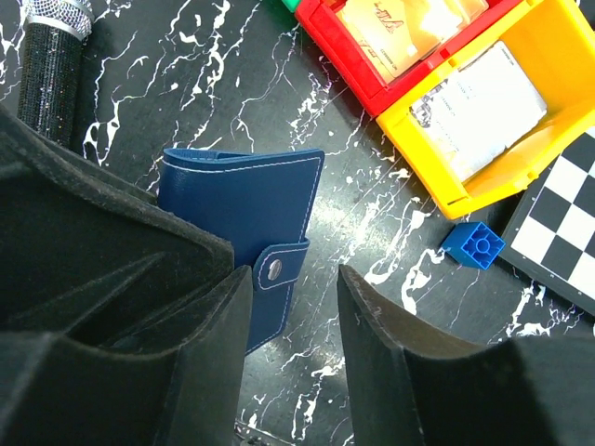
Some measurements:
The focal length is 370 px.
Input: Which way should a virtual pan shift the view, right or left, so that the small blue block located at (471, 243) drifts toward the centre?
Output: Right
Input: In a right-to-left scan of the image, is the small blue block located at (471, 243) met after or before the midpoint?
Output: Before
